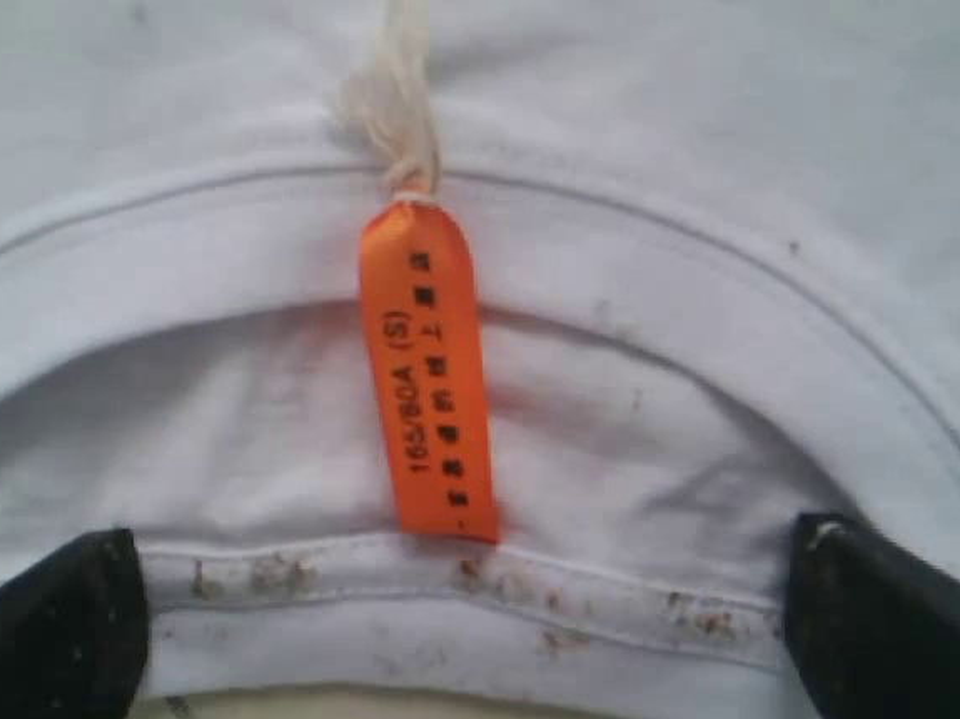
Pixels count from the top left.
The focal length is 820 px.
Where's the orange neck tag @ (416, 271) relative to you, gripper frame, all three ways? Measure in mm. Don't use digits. left by six millimetres; up by forty-six millimetres; forward by four millimetres
